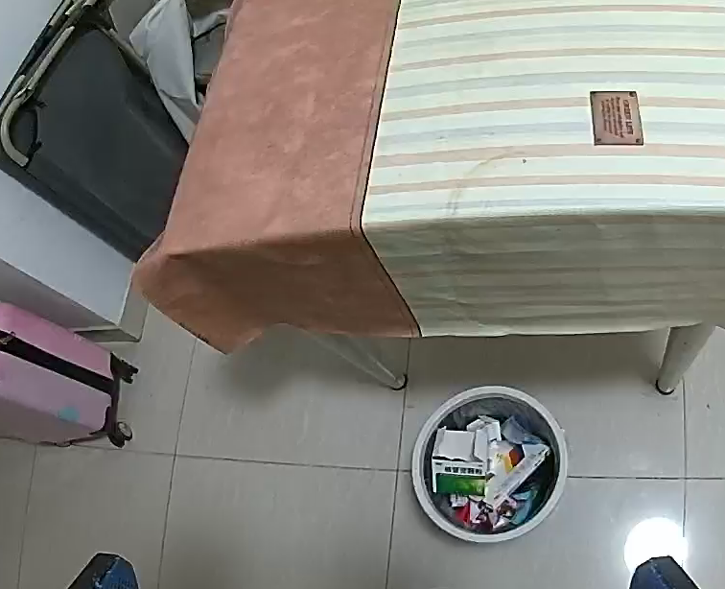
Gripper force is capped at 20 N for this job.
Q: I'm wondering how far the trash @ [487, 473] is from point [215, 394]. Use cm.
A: roughly 76.8 cm
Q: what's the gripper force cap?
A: 20 N
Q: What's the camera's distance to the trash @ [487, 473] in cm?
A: roughly 92.5 cm
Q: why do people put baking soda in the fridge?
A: It helps absorb and neutralise food odours.
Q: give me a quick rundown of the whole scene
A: A table with a cloth over it stands on a tiled floor, with a round bin full of discarded packaging in front of it. On the left there's a pink suitcase on wheels and a dark folded item with a metal frame. Two dark tips, likely the gripper's, show at the bottom edge.
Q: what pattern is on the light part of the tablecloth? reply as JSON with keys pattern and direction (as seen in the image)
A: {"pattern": "stripes", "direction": "horizontal"}
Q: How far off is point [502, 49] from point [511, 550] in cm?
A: roughly 88.6 cm
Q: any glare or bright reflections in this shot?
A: Yes, there's a bright light reflection on the floor tiles at the lower right.
